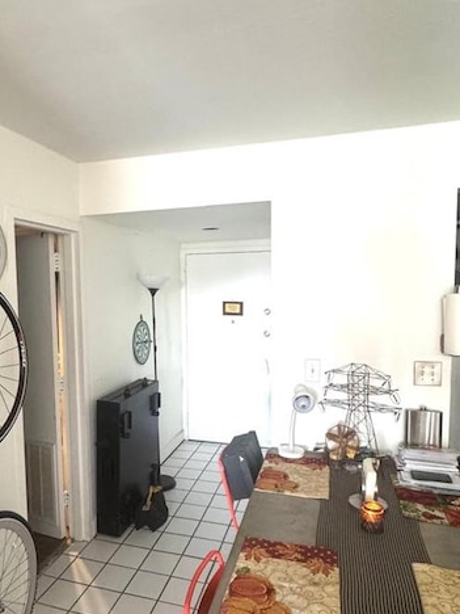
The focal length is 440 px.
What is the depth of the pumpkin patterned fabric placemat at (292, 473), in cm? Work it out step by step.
Opposite edges: (259, 471), (329, 480)
True span ~ 33.2 cm
Span in the image = sqrt((329 - 259)**2 + (480 - 471)**2) = 71 px
Distance = focal length * true span / span in the image = 440 * 33.2 / 71 = 205.7 cm
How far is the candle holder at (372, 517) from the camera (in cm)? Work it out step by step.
Opposite edges: (373, 498), (372, 532)
True span ~ 12.1 cm
Span in the image = sqrt((373 - 372)**2 + (532 - 498)**2) = 34 px
Distance = focal length * true span / span in the image = 440 * 12.1 / 34 = 156.6 cm
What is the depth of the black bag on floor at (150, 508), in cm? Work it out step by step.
Opposite edges: (159, 484), (138, 529)
True span ~ 33.7 cm
Span in the image = sqrt((159 - 138)**2 + (529 - 484)**2) = 50 px
Distance = focal length * true span / span in the image = 440 * 33.7 / 50 = 296.6 cm
